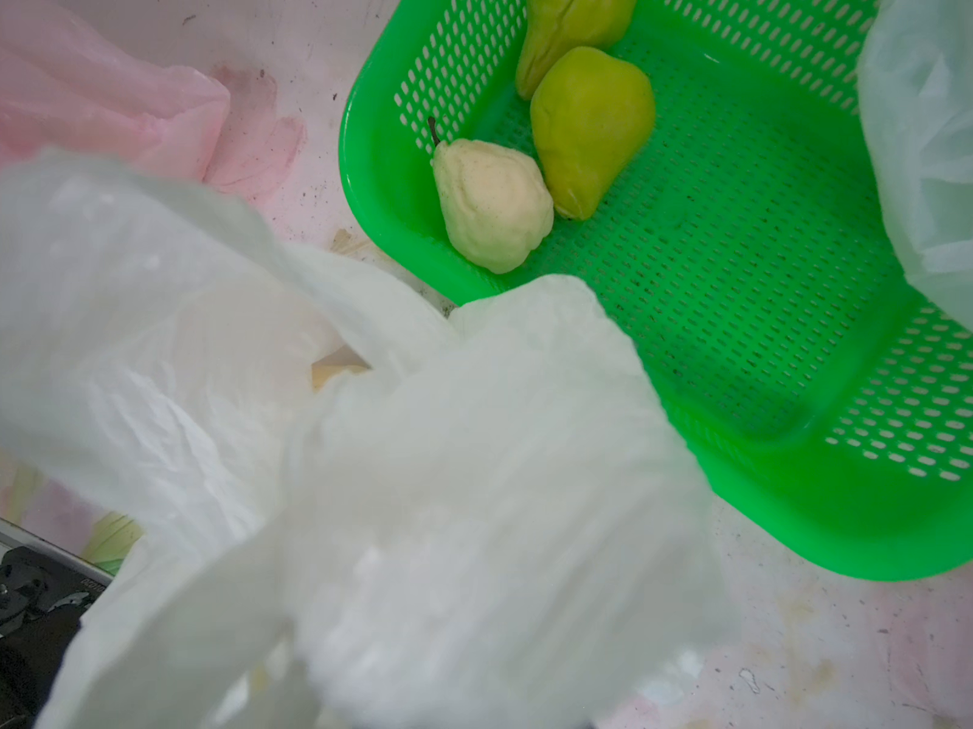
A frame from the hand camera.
Find the left/right offset of the pink bag at x=4, y=79 relative to the tips of the gripper. In cm, please. Just the number. Count left as positive.
Answer:
+24.4
Does the small green pear at x=592, y=107 appear on the right-hand side relative to the gripper? Yes or no?
Answer:
yes
How far off is the green basket at x=860, y=423 from the hand's fingertips (cm)? Just the number.
Answer:
29.0
how far ahead along the gripper direction is the small green pear at x=592, y=107
In cm, please. Just the number.
Answer:
20.4
Please report the up or down distance, in the wrist camera image, between the gripper's pointing line and the pink bag at x=4, y=79. In cm, please. Just the number. Positive means up.
Answer:
+11.4
